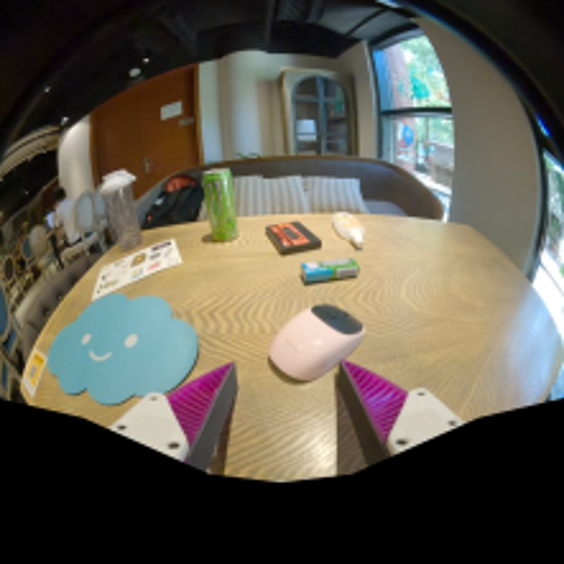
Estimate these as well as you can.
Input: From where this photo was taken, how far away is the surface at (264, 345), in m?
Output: 0.23 m.
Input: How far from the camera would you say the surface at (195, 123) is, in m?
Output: 2.24 m.
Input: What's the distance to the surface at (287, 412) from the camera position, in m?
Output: 0.17 m.
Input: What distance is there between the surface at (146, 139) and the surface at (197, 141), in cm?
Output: 84 cm.
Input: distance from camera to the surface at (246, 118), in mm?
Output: 2156 mm.
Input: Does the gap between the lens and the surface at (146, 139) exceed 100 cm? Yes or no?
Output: Yes.
